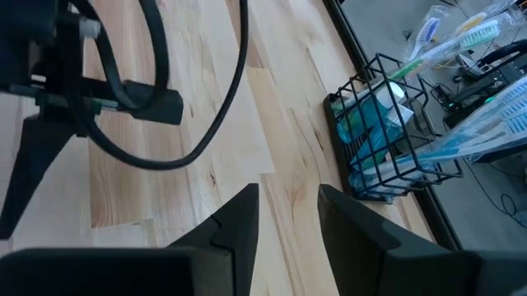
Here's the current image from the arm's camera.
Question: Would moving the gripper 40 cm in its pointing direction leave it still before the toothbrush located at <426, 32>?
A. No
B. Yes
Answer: A

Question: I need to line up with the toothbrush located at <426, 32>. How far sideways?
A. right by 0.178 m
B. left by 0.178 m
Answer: A

